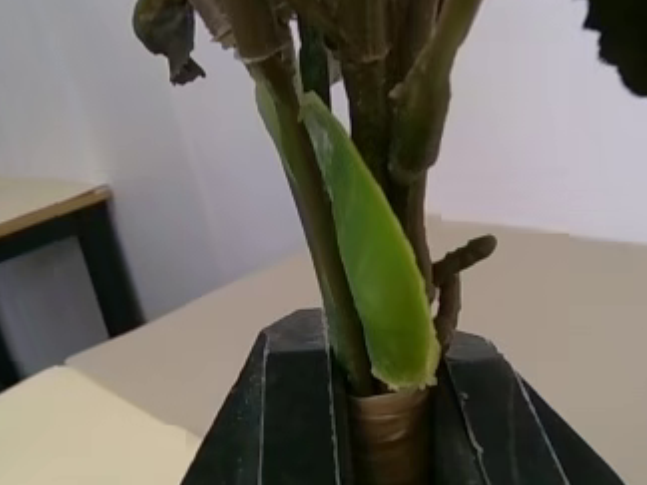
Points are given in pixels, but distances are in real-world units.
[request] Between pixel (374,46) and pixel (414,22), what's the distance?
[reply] 0.005 m.
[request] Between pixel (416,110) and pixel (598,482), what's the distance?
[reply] 0.035 m.
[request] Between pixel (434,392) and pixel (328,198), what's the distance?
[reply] 0.021 m.
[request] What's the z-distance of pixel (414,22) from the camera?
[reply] 0.073 m.
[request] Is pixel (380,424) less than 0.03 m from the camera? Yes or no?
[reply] No.
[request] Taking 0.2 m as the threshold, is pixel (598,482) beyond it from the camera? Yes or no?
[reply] No.
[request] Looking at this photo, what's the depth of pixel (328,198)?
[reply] 0.072 m.
